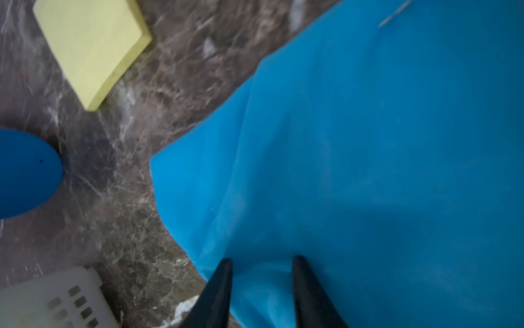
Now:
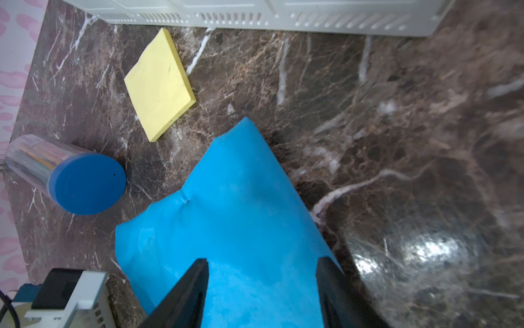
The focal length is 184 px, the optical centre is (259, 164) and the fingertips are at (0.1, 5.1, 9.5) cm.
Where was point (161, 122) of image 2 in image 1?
[98, 77]
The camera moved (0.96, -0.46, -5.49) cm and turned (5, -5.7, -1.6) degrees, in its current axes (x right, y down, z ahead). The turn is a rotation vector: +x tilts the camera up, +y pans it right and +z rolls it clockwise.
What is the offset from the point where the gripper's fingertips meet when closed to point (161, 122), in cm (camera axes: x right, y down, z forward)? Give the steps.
In image 1: (98, 77)
Lens distortion: small
With the camera's turn undone = (98, 77) rotated by (-5, 5.7, 1.6) degrees = (135, 98)
Parallax in x = 135 - 161 = -26 px
Pixels from centre = 135 - 259 = -124 px
Depth = (focal length * move right - pixels from centre * move ahead) / parallax = (184 * 0.96 - (-124) * (-5.49)) / (-26) = (176.64 - 680.76) / (-26) = -504.12 / (-26) = 19.4 cm
Right of the camera: about -10.4 cm
Down from the camera: about -4.2 cm
From the fingertips = (right, down, depth) - fingertips = (-10.4, -4.2, 19.4) - (0.1, 5.1, 9.5) = (-10.5, -9.3, 9.9) cm
Would closing now pinch that exact spot? no
